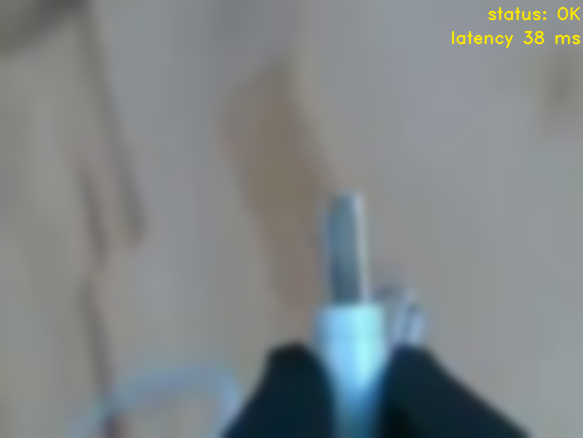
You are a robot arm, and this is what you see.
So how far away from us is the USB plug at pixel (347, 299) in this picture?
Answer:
10.7 centimeters
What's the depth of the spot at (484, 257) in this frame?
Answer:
29.3 centimeters
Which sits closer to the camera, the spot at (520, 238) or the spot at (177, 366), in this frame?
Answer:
The spot at (520, 238)
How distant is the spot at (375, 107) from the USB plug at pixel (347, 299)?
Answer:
22.4 centimeters
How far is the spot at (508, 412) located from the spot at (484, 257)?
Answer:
4.5 centimeters
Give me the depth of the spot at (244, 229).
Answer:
34.7 centimeters
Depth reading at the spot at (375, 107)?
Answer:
32.6 centimeters
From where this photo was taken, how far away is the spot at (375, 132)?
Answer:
32.4 centimeters
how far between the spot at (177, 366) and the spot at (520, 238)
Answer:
13.3 centimeters
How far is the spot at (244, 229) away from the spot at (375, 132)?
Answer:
5.9 centimeters
